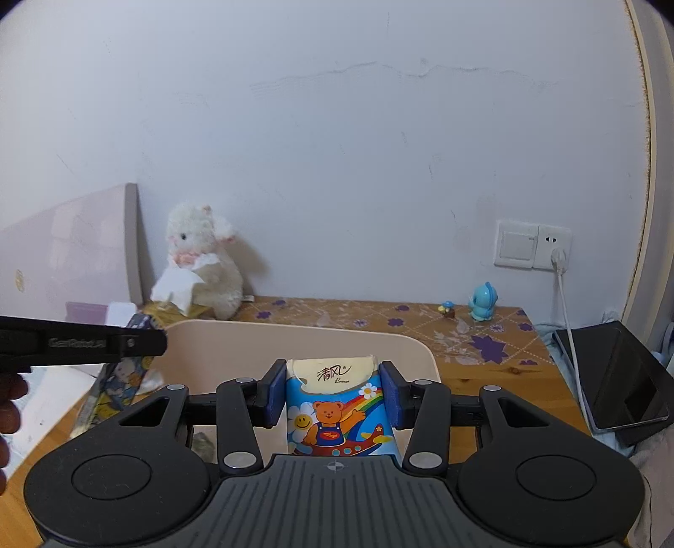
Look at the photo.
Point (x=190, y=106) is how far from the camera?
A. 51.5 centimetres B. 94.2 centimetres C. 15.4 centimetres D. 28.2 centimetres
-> A.
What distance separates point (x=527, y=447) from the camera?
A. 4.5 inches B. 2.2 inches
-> B.
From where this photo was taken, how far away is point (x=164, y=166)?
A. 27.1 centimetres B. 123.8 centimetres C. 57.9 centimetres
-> C.
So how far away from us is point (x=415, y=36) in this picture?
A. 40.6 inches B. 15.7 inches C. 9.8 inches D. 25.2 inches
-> B.
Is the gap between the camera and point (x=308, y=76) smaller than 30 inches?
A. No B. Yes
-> B.
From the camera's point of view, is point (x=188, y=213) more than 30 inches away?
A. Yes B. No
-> B.
